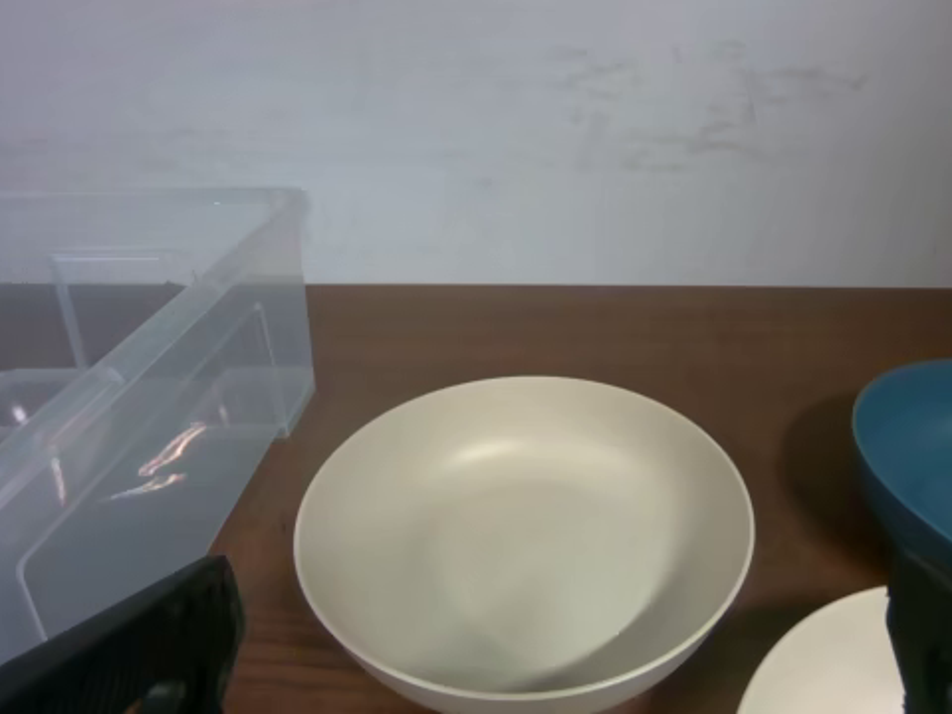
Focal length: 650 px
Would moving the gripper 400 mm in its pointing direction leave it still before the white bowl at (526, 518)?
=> No.
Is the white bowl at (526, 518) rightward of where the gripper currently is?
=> No.
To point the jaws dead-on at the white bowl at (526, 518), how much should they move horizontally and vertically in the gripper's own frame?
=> Left by 14 mm; down by 153 mm.
